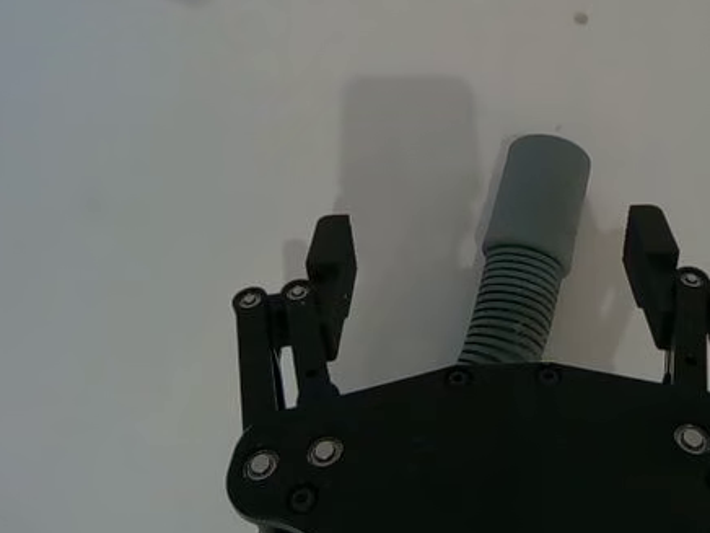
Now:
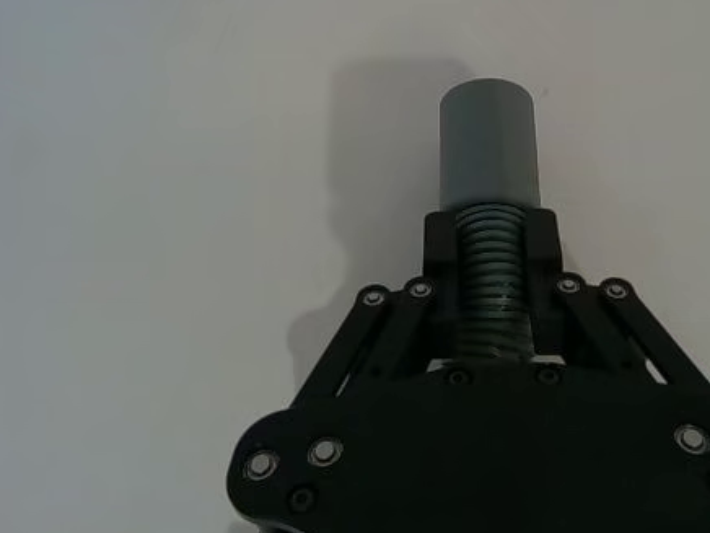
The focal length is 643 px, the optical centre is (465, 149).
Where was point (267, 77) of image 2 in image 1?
[297, 124]
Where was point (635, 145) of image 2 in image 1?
[640, 173]
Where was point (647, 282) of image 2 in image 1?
hidden
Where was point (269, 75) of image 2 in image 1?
[299, 122]
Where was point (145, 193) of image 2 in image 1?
[192, 237]
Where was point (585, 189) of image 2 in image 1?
[594, 217]
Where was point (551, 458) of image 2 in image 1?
on the gripper
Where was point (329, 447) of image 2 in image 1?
on the gripper
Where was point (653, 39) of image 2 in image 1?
[653, 71]
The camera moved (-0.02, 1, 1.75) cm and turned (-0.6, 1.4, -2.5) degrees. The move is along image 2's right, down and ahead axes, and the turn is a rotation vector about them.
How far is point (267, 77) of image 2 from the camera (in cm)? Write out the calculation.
In image 1: (297, 124)
Lens distortion: small
Corrected for the turn = (297, 124) rotated by (0.6, -1.4, 2.5) degrees = (281, 109)
Shift in y = 109 - 77 = 32 px
Pixels from centre = 109 - 149 = -40 px
Depth = (focal length × move down - pixels from centre × move ahead) / shift = (643 × 1 - (-40) × 1.75) / 32 = (643 - (-70)) / 32 = 713 / 32 = 22.3 cm
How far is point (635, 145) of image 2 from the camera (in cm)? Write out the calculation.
In image 1: (640, 173)
Lens distortion: small
Corrected for the turn = (640, 173) rotated by (0.6, -1.4, 2.5) degrees = (622, 173)
Shift in y = 173 - 145 = 28 px
Pixels from centre = 173 - 149 = 24 px
Depth = (focal length × move down - pixels from centre × move ahead) / shift = (643 × 1 - 24 × 1.75) / 28 = (643 - 42) / 28 = 601 / 28 = 21.5 cm
